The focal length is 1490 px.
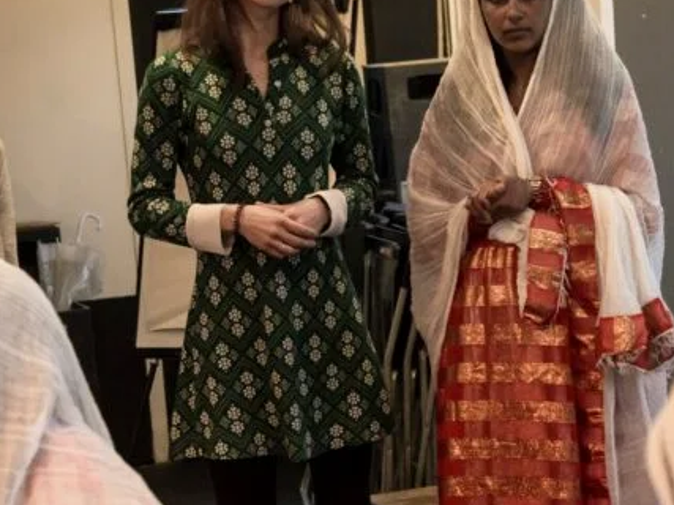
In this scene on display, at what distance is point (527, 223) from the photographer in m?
2.49

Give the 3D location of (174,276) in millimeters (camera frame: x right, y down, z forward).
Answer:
(-437, 68, 4053)

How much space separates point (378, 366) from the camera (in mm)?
2570

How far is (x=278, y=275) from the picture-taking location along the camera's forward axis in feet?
8.25

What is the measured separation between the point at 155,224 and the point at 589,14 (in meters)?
0.82

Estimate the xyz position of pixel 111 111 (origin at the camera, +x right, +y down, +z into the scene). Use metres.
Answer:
(-0.75, -0.47, 5.10)

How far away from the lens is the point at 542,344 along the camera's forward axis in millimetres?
2448

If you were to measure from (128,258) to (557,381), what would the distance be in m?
2.94

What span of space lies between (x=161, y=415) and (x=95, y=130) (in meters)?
1.00

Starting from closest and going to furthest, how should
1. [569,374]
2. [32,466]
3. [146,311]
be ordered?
[32,466]
[569,374]
[146,311]

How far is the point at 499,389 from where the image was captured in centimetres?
248

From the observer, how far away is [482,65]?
8.43 ft

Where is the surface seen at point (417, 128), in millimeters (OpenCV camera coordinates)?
(235, -358, 4339)

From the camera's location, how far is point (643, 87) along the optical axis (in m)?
3.12

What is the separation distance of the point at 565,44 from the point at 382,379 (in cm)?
65

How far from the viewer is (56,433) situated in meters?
1.39

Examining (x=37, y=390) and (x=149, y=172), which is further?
(x=149, y=172)

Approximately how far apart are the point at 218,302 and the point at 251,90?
0.36 meters

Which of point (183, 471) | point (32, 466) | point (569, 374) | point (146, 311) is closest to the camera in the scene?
point (32, 466)

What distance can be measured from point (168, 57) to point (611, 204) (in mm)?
789

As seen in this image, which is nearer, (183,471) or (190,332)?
(190,332)

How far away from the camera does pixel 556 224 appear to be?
2.48m
